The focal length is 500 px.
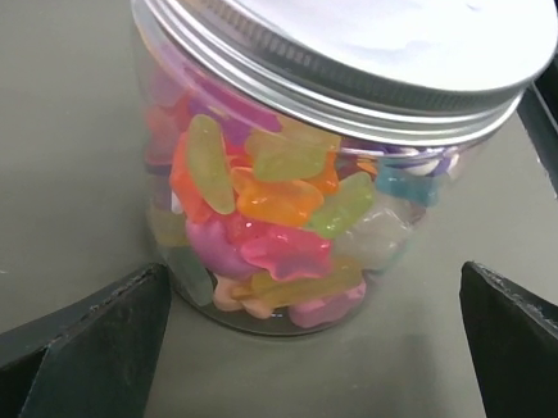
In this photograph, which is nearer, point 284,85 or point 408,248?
point 284,85

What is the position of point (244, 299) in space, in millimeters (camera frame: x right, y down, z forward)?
(-9, 24, 131)

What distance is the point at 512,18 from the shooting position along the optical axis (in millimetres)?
84

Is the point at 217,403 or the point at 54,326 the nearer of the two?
the point at 54,326

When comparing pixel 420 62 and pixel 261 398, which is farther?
pixel 261 398

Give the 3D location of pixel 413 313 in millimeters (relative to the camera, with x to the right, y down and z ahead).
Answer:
(45, 35, 165)

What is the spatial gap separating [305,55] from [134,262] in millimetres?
108

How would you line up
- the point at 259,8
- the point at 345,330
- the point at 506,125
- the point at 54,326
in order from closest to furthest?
the point at 259,8
the point at 54,326
the point at 345,330
the point at 506,125

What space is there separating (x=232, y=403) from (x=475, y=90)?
106mm

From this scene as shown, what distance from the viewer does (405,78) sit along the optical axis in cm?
7.0

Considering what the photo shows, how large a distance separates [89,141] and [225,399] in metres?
0.10

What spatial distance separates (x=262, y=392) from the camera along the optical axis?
0.468ft

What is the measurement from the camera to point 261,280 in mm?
120

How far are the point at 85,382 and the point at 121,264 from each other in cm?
6.2

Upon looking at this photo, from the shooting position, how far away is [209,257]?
0.392 ft

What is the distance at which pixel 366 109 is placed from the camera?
0.246ft

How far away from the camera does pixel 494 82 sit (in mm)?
75

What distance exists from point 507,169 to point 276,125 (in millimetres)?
166

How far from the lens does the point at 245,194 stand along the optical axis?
9.9 cm

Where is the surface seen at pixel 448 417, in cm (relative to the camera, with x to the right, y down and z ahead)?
(5.1, 6.3, 14.7)

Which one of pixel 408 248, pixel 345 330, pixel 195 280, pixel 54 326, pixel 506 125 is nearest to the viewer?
pixel 54 326

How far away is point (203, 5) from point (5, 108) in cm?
14.0

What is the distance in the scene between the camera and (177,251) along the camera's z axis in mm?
131
